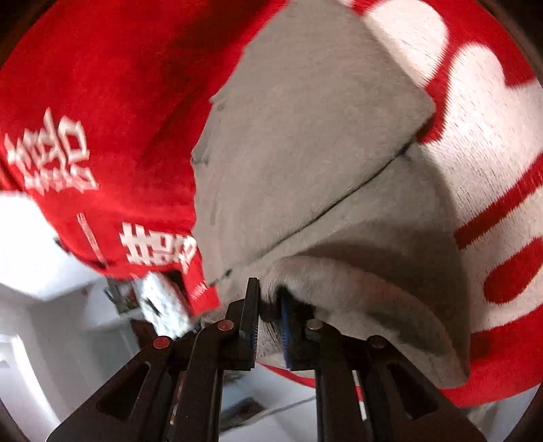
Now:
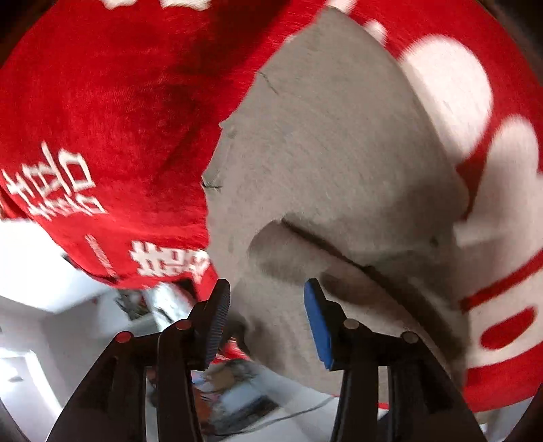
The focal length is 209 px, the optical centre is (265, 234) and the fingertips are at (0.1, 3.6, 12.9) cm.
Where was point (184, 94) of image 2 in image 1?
[179, 67]
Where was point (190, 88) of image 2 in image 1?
[185, 62]
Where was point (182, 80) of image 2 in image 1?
[178, 53]
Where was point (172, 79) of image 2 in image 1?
[169, 53]
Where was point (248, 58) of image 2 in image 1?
[238, 36]
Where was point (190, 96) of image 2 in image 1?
[184, 70]
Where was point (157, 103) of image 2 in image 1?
[153, 75]
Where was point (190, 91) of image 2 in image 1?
[184, 65]
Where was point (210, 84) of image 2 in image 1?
[203, 59]
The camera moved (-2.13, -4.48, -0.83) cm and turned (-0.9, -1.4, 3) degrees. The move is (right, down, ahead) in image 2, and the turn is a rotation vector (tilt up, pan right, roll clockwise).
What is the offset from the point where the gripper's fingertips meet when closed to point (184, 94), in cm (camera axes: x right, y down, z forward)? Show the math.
Match in image 1: (179, 67)
Lens distortion: too large to triangulate
Depth by eye ~ 19.9 cm
Right of the camera ~ -9.9 cm
Down from the camera ~ -17.2 cm
From the fingertips = (right, down, depth) - fingertips = (-9.9, -17.2, 19.9) - (0.1, 3.6, 12.9) = (-10.0, -20.8, 7.0) cm
Between the fingers? no
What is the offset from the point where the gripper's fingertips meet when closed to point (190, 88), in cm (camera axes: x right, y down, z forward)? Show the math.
Match in image 1: (185, 62)
Lens distortion: too large to triangulate
Depth by eye ~ 19.5 cm
Right of the camera ~ -9.1 cm
Down from the camera ~ -17.6 cm
From the fingertips = (right, down, depth) - fingertips = (-9.1, -17.6, 19.5) - (0.1, 3.6, 12.9) = (-9.2, -21.2, 6.6) cm
Between the fingers? no
